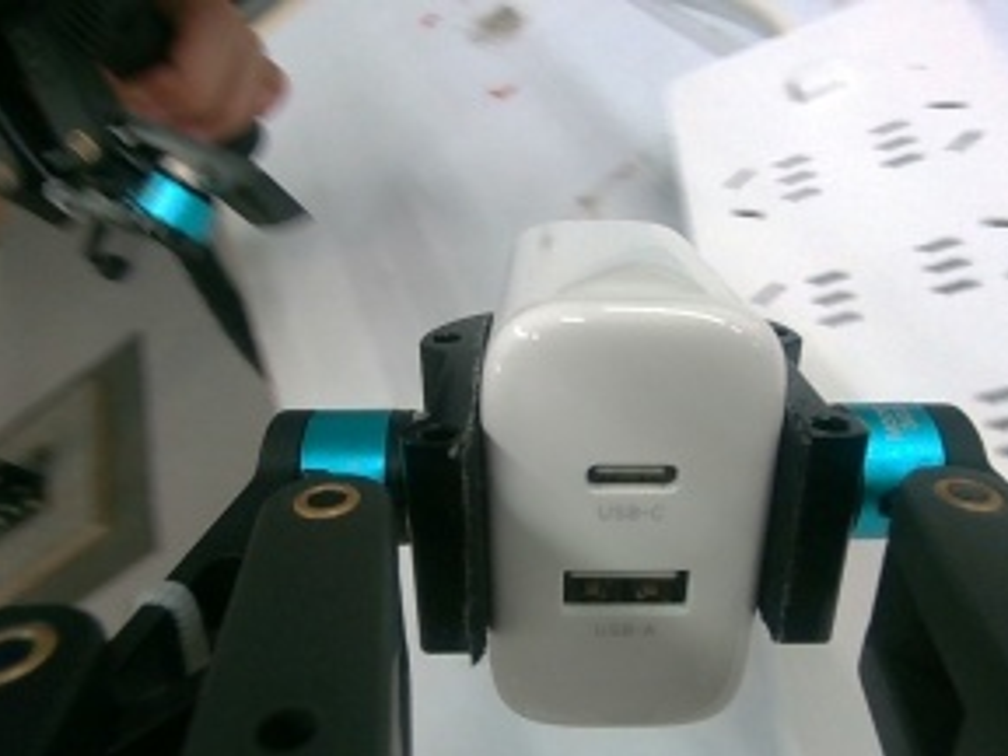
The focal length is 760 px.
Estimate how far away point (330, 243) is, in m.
0.34
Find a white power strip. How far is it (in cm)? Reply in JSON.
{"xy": [890, 218], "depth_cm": 18.6}
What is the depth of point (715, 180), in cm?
21.6
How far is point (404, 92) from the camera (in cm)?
37.1
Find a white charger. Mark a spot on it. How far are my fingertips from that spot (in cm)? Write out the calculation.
Where the fingertips would meet: pixel (601, 463), depth ≈ 11.2 cm
White charger: pixel (631, 379), depth ≈ 7.8 cm
Forward = object depth - fingertip depth = 7.8 - 11.2 = -3.4 cm
Right of the fingertips ≈ 0.0 cm
Down from the fingertips ≈ -1.1 cm
Total distance = sqrt(forward^2 + right^2 + down^2) = sqrt((-3.4)^2 + 0.0^2 + (-1.1)^2) = 3.6 cm
